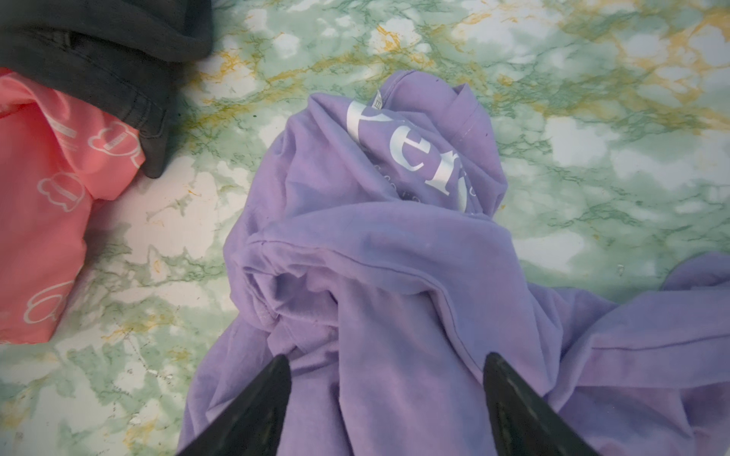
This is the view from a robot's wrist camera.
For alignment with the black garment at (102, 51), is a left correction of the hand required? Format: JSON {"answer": true}
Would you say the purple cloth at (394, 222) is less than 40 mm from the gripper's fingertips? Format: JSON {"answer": false}
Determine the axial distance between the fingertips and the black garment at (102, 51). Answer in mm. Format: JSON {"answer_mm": 178}
